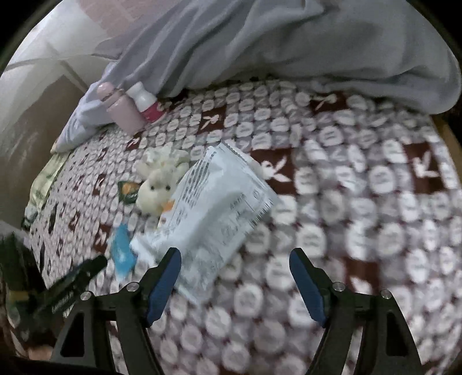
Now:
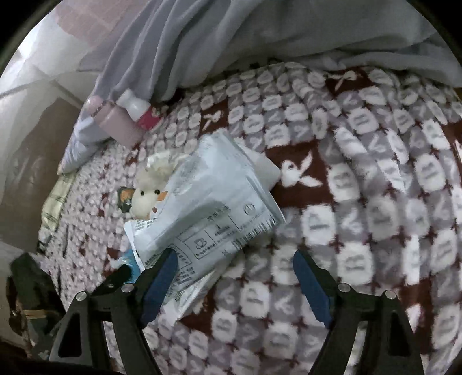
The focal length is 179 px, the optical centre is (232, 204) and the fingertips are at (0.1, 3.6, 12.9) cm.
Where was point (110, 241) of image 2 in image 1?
[103, 217]
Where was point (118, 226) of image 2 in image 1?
[113, 204]
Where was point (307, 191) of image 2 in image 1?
[278, 184]
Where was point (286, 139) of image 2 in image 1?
[268, 144]
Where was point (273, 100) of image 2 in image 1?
[263, 112]
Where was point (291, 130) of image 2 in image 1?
[273, 138]
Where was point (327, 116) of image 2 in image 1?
[302, 130]
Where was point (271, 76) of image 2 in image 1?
[266, 91]
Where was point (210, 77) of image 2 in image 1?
[214, 83]
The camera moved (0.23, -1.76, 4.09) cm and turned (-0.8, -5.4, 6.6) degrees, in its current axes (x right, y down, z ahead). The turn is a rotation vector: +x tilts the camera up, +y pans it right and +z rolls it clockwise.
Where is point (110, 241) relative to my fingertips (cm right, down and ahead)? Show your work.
Same point in image 1: (103, 217)
Lens distortion: too large to triangulate
Depth ≈ 26.1 cm
Right of the camera ≈ -22.0 cm
Down from the camera ≈ 6.5 cm
Offset = (right, down, depth) - fingertips = (-22.0, 6.5, 26.1) - (0.1, 3.6, 12.9) = (-22.1, 2.9, 13.2) cm
Between the fingers? no
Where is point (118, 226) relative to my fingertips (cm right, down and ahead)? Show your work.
Same point in image 1: (113, 204)
Lens distortion: too large to triangulate
Depth ≈ 26.1 cm
Right of the camera ≈ -19.6 cm
Down from the camera ≈ 3.7 cm
Offset = (right, down, depth) - fingertips = (-19.6, 3.7, 26.1) - (0.1, 3.6, 12.9) = (-19.7, 0.1, 13.2) cm
Between the fingers? no
